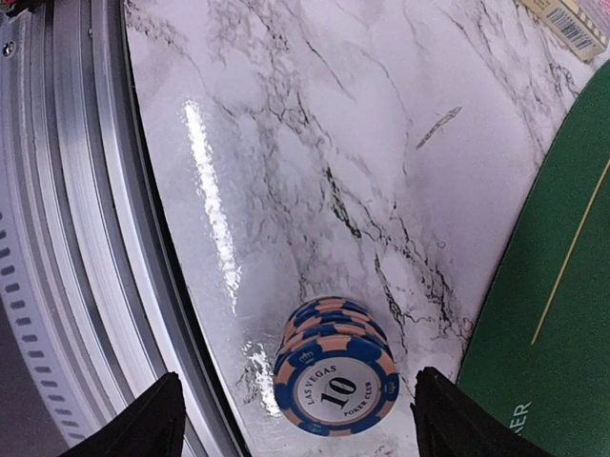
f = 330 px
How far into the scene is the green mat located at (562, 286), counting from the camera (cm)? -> 12.4
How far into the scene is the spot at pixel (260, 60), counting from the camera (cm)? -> 12.5
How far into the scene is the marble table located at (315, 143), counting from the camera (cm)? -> 12.7
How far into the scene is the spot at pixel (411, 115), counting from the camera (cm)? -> 12.3
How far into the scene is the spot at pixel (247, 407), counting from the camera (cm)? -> 14.0
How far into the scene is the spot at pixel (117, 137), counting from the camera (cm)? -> 13.2
